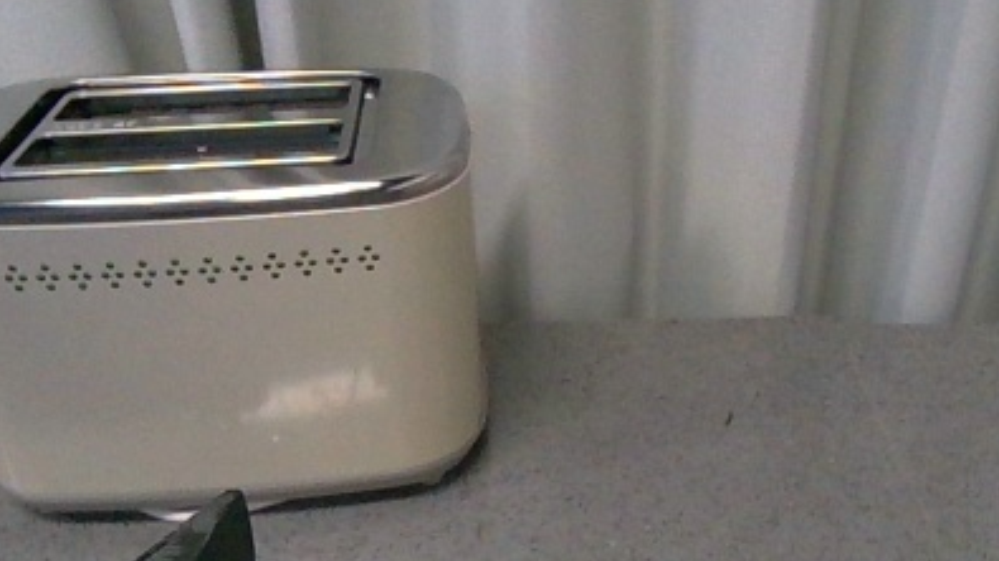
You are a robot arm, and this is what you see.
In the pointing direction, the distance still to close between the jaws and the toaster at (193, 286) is 11.7 inches.
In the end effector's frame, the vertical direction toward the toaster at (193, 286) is down.
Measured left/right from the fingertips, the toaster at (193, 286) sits 6.6 inches to the left.
